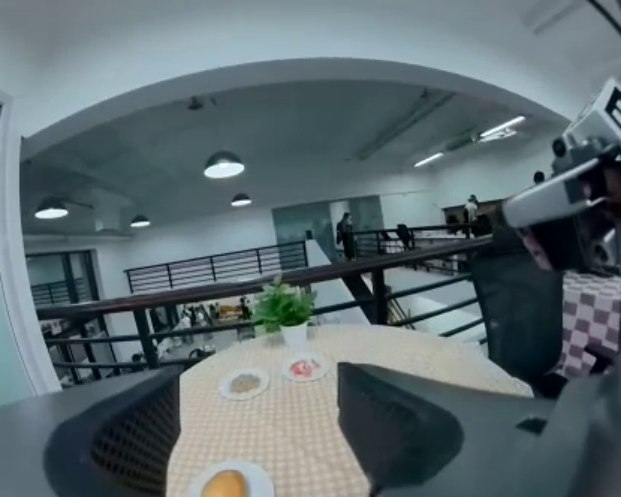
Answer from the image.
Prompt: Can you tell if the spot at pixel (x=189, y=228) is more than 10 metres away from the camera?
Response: No

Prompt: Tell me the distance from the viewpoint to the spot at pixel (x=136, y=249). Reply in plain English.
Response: The camera is separated from the spot at pixel (x=136, y=249) by 5.64 metres.

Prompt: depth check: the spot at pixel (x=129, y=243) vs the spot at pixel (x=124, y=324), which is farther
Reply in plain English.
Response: Of the spot at pixel (x=129, y=243) and the spot at pixel (x=124, y=324), the one sitting further away is the spot at pixel (x=129, y=243).

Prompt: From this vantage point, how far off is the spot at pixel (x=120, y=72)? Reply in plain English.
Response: The image puts the spot at pixel (x=120, y=72) at a depth of 0.81 metres.

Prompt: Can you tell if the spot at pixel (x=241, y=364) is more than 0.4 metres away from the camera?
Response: Yes

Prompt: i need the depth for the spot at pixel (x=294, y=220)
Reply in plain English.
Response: Relative to the camera, the spot at pixel (x=294, y=220) sits at a depth of 7.11 metres.

